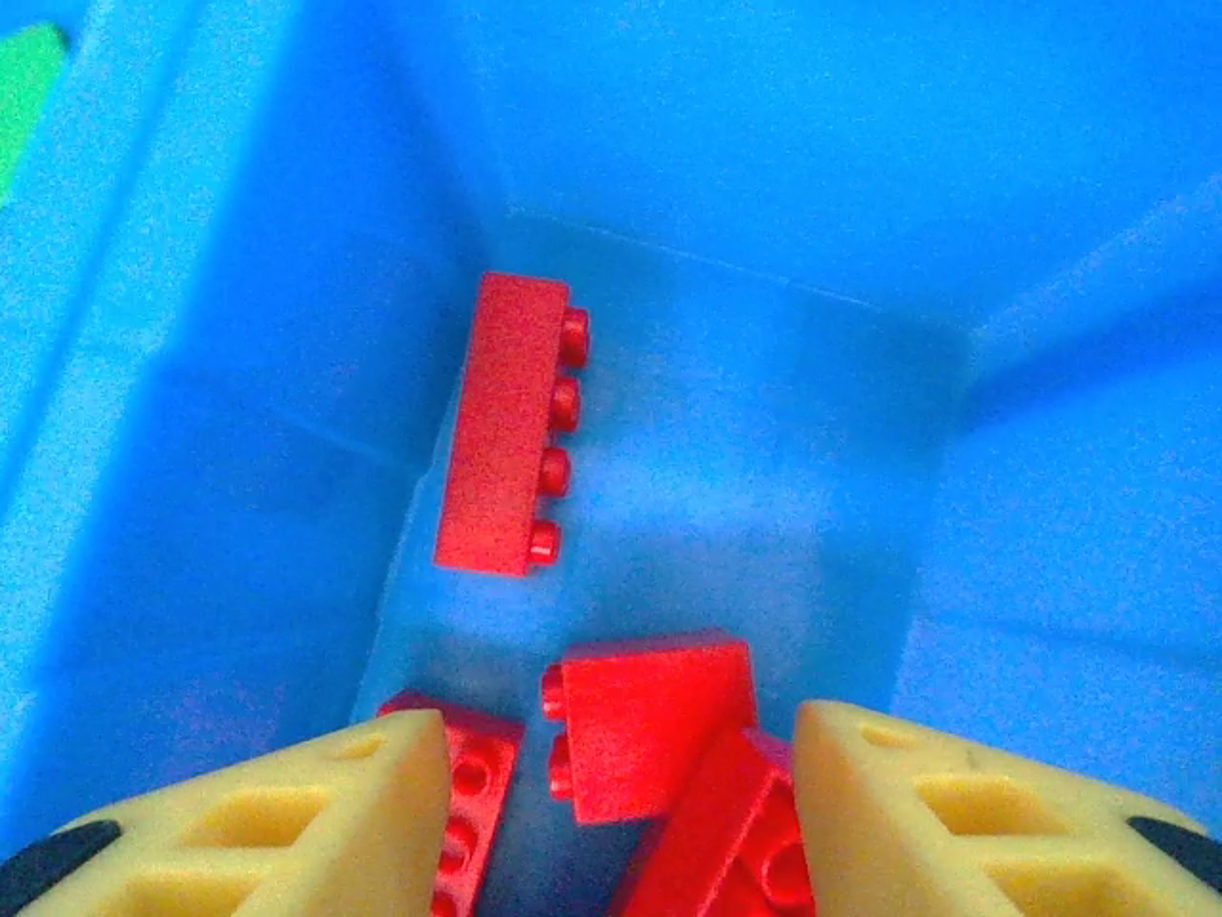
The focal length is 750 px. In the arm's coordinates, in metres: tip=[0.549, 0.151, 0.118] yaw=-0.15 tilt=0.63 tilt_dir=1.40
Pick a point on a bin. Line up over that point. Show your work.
Bin: pixel (888, 256)
Where the gripper would land: (617, 691)
Error right in the picture ~ 0.062 m
Error up in the picture ~ 0.092 m
Picture right, in the arm's axes = (cos(yaw), sin(yaw)) = (cos(-0.15), sin(-0.15)) = (0.989, -0.149)
Picture up, in the arm's axes = (-sin(yaw), cos(yaw)) = (0.149, 0.989)
Move = error right * picture right + error up * picture up = 0.062 * (0.989, -0.149) + 0.092 * (0.149, 0.989) = (0.075, 0.082) m
New position = tip + move = (0.549, 0.151) + (0.075, 0.082) = (0.624, 0.233) m
Distance to move = sqrt(0.075**2 + 0.082**2) = 0.111 m
Lined up before the move (within 0.02 m)? 0.111 >= 0.02, so no
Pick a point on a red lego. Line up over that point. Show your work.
Red lego: pixel (527, 333)
Where the gripper would land: (617, 691)
Error right in the picture ~ -0.018 m
Error up in the picture ~ 0.074 m
Picture right, in the arm's axes = (cos(yaw), sin(yaw)) = (cos(-0.15), sin(-0.15)) = (0.989, -0.149)
Picture up, in the arm's axes = (-sin(yaw), cos(yaw)) = (0.149, 0.989)
Move = error right * picture right + error up * picture up = -0.018 * (0.989, -0.149) + 0.074 * (0.149, 0.989) = (-0.007, 0.076) m
New position = tip + move = (0.549, 0.151) + (-0.007, 0.076) = (0.542, 0.227) m
Distance to move = sqrt((-0.007)**2 + 0.076**2) = 0.076 m
Lined up before the move (within 0.02 m)? 0.076 >= 0.02, so no
